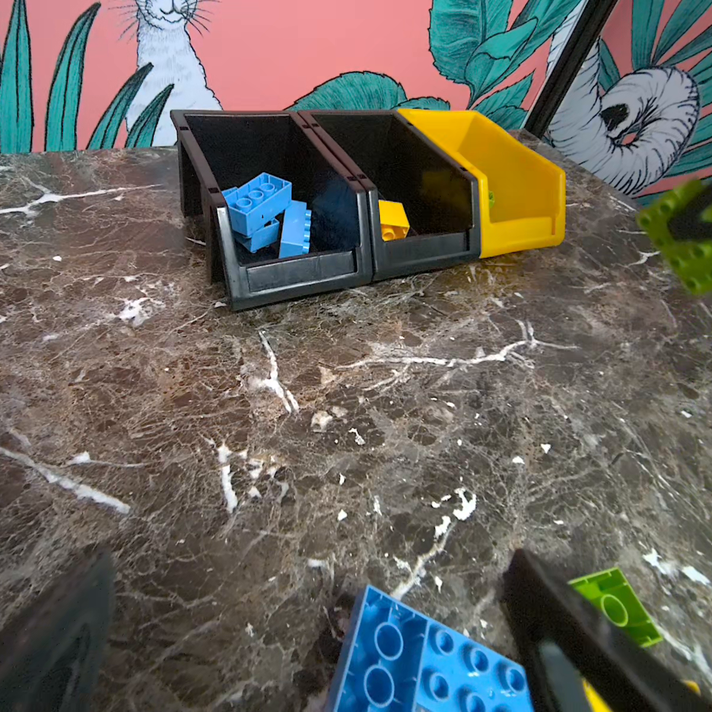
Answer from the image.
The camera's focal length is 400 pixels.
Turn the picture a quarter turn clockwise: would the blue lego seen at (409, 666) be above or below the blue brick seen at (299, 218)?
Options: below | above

below

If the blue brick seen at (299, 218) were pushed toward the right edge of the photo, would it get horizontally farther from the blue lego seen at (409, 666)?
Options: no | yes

no

